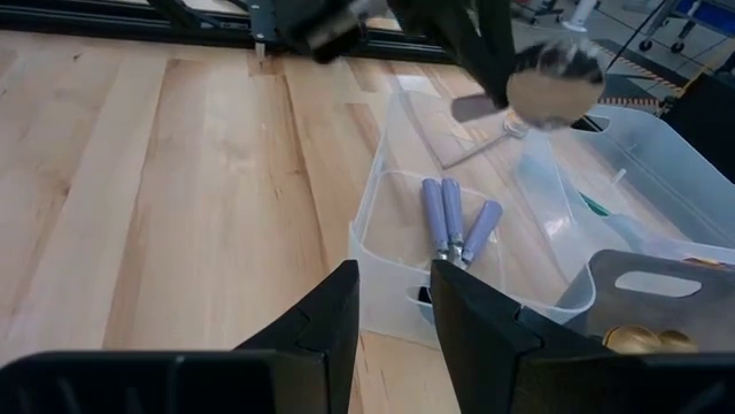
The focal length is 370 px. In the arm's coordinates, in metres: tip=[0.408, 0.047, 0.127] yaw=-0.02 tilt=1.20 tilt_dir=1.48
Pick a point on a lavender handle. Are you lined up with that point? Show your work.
Lavender handle: at (488, 217)
Where the gripper would land if it went straight down: below the image
Offset right in the image ≈ 0.125 m
Offset up in the image ≈ 0.177 m
Image right, in the arm's axes = (cos(yaw), sin(yaw)) = (cos(-0.02), sin(-0.02)) = (1.000, -0.020)
Image up, in the arm's axes = (-sin(yaw), cos(yaw)) = (0.020, 1.000)
Move = offset right × image right + offset up × image up = 0.125 × (1.000, -0.020) + 0.177 × (0.020, 1.000) = (0.129, 0.174) m
New position = tip + move = (0.408, 0.047) + (0.129, 0.174) = (0.537, 0.221) m
Length of the move = √(0.129² + 0.174²) = 0.217 m
Lined up (within 0.02 m)? 0.217 ≥ 0.02, so no
